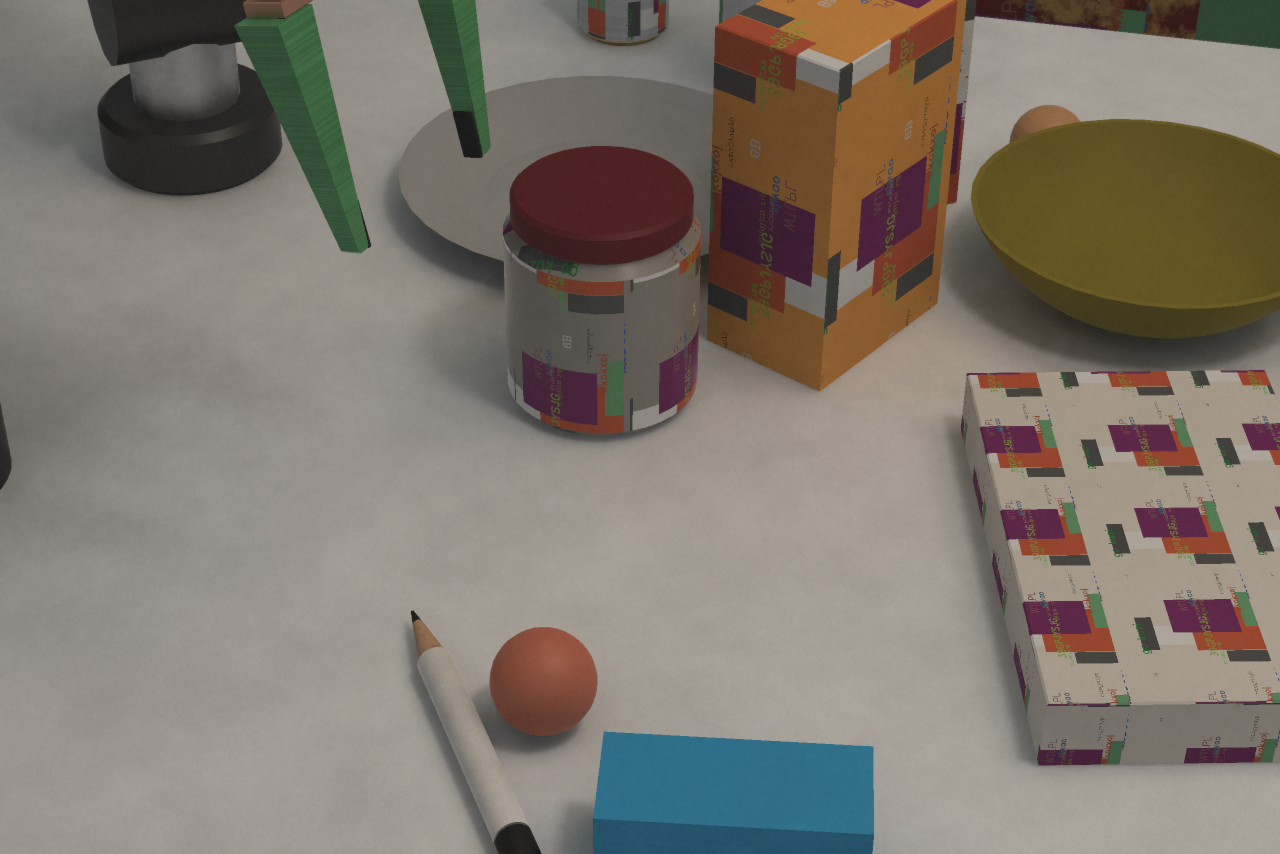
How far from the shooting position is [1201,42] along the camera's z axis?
53.22 inches

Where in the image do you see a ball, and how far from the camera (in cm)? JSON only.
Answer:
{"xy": [543, 681], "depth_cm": 85.6}

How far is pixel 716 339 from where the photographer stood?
109.4 cm

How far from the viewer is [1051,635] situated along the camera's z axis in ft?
2.894

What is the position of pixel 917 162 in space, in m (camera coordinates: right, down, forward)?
(0.125, -0.119, 1.053)

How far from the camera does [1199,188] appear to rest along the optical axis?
1.173 m

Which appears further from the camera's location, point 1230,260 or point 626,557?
point 1230,260

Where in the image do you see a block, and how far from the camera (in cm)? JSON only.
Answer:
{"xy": [732, 796], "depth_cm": 80.2}

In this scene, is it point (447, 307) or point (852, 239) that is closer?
point (852, 239)

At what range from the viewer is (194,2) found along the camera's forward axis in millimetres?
1153

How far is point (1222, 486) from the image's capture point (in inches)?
37.70

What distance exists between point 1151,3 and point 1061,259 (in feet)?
3.853

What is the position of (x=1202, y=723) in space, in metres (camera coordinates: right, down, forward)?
(0.207, 0.109, 0.859)

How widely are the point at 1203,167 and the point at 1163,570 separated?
12.96 inches

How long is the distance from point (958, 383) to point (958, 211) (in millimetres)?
155

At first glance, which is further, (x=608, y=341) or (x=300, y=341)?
(x=300, y=341)

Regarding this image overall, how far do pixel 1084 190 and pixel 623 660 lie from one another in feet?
1.336

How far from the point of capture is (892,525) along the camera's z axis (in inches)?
38.84

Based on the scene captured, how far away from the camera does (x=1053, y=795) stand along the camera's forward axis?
0.858m
